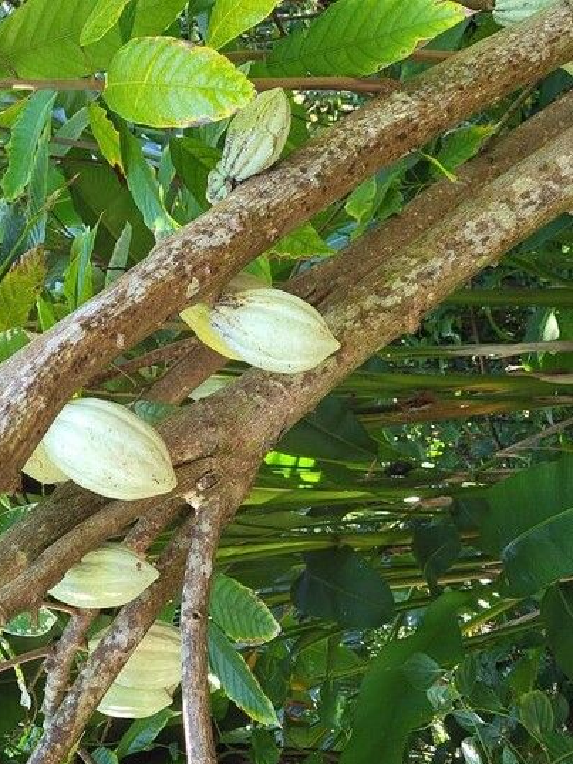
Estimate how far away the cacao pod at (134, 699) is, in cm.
76.4
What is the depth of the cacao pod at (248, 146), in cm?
64.5
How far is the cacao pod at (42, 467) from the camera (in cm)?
68.9
